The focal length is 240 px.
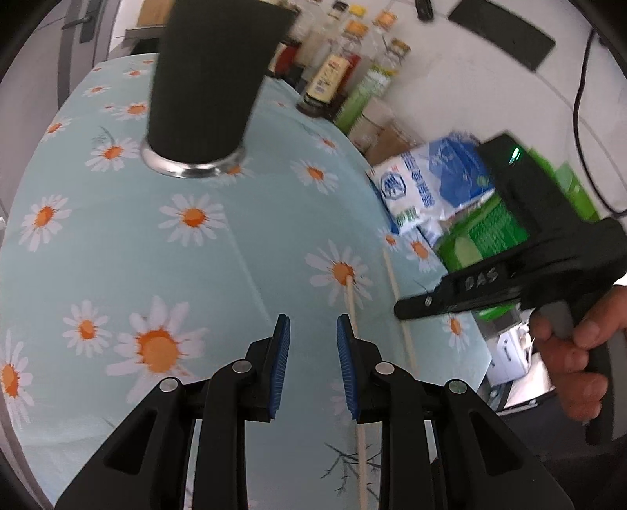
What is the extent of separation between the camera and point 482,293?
0.402ft

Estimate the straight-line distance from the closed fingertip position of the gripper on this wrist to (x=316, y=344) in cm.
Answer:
4.0

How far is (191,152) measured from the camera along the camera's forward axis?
0.179 metres

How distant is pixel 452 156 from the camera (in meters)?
0.264

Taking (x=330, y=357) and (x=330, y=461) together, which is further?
(x=330, y=357)

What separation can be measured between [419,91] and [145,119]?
41.2cm

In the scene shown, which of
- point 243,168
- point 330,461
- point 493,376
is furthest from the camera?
point 493,376

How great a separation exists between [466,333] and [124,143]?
1.485 ft

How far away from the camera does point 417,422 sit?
0.052 meters

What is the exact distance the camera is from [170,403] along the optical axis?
5.5cm

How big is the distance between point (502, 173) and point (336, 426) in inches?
6.73

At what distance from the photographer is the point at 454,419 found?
51mm

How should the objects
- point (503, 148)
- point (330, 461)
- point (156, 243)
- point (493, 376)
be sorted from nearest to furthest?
point (503, 148)
point (330, 461)
point (156, 243)
point (493, 376)

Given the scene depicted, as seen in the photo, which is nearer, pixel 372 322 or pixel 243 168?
pixel 372 322

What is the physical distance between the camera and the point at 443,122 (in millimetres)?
296

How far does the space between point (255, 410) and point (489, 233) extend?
1.036 feet

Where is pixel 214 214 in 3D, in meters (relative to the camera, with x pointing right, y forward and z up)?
(-0.082, 0.183, 0.039)

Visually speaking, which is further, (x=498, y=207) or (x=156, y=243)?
(x=498, y=207)

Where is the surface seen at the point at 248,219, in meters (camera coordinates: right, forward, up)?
(-0.056, 0.196, 0.036)

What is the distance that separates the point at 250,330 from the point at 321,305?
2.32 inches

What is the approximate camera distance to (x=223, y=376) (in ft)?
0.234

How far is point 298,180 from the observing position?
25.4cm

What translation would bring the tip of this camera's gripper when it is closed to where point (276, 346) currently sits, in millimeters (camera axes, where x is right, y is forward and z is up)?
(-15, -38, 1)

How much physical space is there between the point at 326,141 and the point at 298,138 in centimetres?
5.3

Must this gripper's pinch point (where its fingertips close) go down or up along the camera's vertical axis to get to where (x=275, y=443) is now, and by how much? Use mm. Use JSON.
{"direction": "down", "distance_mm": 74}

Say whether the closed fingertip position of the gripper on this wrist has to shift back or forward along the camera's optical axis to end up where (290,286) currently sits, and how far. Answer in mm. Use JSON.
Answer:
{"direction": "forward", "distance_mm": 49}

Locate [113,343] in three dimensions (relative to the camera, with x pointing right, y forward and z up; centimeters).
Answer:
(-12.0, 10.1, -4.8)
